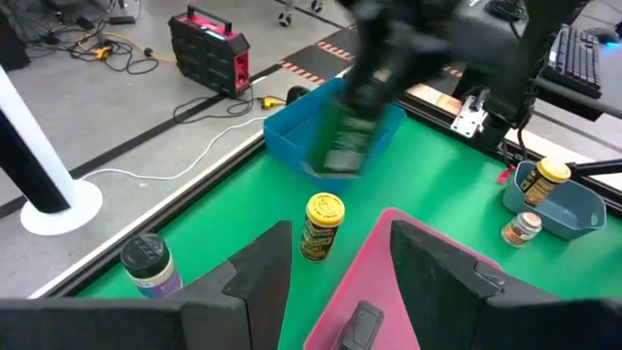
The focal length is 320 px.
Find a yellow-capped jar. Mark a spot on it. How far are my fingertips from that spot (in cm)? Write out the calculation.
Where the fingertips would meet: pixel (343, 233), depth ~ 11.0 cm
Yellow-capped jar: pixel (325, 205), depth ~ 41.3 cm
Forward = object depth - fingertip depth = 41.3 - 11.0 = 30.3 cm
Right of the fingertips ~ 0.5 cm
Down from the fingertips ~ 1.7 cm
Straight-line distance = sqrt(forward**2 + right**2 + down**2) = sqrt(30.3**2 + 0.5**2 + 1.7**2) = 30.4 cm
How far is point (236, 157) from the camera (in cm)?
57.7
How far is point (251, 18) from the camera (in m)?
3.030
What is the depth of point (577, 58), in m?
0.937
